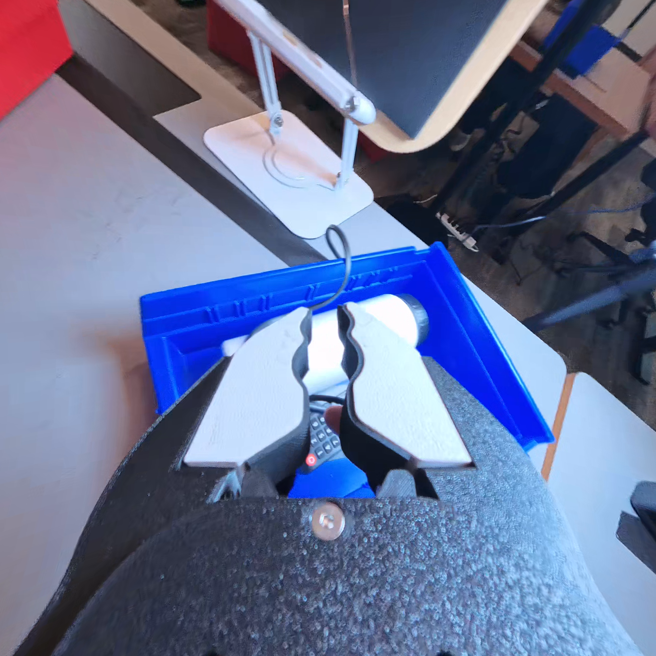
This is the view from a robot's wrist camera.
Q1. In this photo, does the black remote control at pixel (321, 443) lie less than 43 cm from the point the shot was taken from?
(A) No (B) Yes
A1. (B)

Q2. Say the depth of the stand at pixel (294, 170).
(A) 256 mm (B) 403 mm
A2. (B)

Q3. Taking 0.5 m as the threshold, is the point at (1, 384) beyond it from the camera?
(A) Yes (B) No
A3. (B)

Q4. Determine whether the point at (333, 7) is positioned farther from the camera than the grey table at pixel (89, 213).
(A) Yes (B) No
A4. (B)

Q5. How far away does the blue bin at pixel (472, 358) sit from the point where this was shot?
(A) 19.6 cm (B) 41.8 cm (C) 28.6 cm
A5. (C)

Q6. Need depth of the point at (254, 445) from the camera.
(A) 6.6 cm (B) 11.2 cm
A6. (A)

